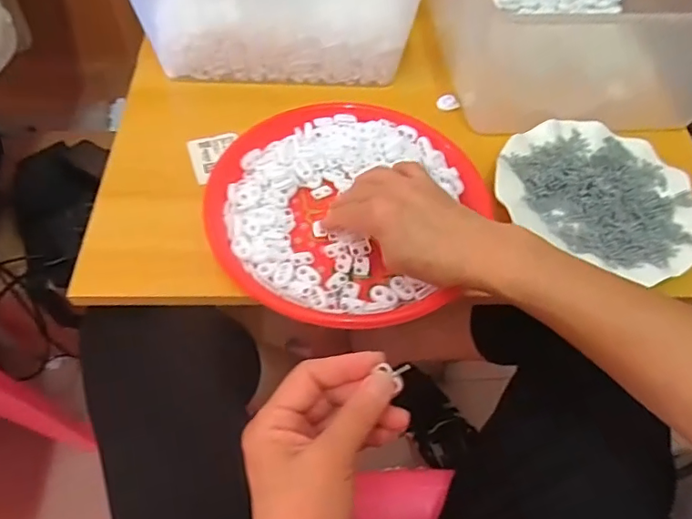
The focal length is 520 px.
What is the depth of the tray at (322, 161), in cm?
45.7
